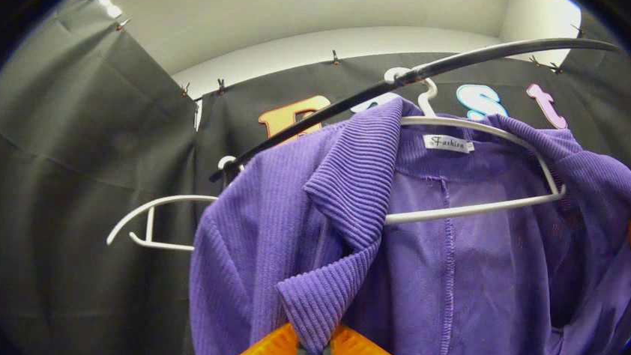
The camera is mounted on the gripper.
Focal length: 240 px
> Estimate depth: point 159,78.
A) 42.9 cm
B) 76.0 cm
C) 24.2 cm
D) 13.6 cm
B
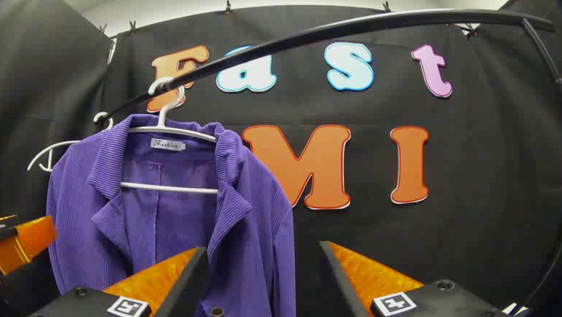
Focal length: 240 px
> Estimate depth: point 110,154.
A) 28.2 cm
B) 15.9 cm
A
